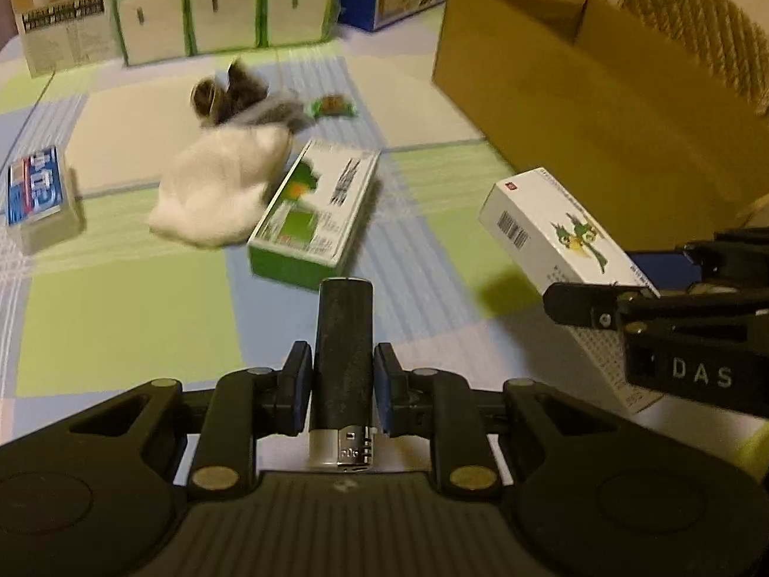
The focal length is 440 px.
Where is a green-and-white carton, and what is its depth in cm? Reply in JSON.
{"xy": [302, 239], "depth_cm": 25.9}
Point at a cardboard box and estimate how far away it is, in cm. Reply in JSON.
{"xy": [568, 85], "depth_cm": 27.2}
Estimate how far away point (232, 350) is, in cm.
24.1
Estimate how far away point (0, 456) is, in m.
0.051
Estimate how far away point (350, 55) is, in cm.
48.4
